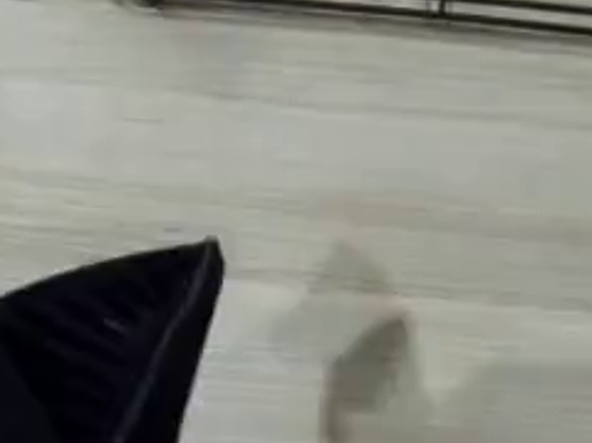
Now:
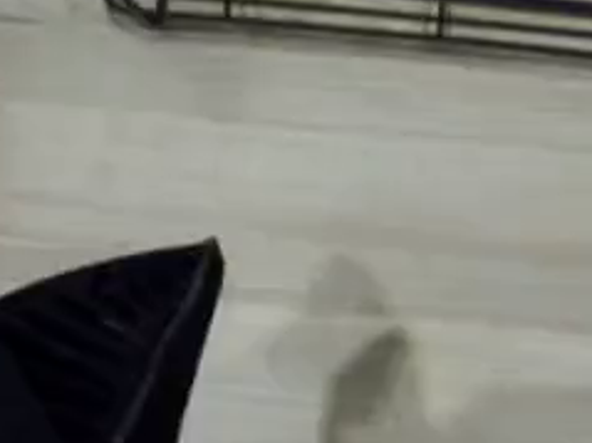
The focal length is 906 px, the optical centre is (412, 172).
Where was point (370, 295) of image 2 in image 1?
[370, 275]
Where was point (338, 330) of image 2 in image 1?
[338, 312]
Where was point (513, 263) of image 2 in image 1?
[516, 242]
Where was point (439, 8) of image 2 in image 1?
out of view
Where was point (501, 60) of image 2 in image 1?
[504, 38]
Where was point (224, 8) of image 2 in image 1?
out of view
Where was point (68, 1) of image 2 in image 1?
out of view
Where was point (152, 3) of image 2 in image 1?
out of view
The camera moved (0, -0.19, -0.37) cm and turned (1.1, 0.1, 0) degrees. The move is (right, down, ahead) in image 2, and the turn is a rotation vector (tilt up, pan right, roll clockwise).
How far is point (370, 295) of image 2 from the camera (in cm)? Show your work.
Same point in image 1: (370, 275)
Lens distortion: small
Without the rotation = (370, 275) rotated by (-1.1, -0.1, 0) degrees = (368, 293)
Shift in x = 368 - 370 = -2 px, too small to triangulate
Depth ≈ 43.9 cm
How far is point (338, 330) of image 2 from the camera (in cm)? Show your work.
Same point in image 1: (338, 312)
Lens distortion: small
Without the rotation = (338, 312) rotated by (-1.1, -0.1, 0) degrees = (336, 330)
Shift in x = 336 - 338 = -2 px, too small to triangulate
Depth ≈ 43.4 cm
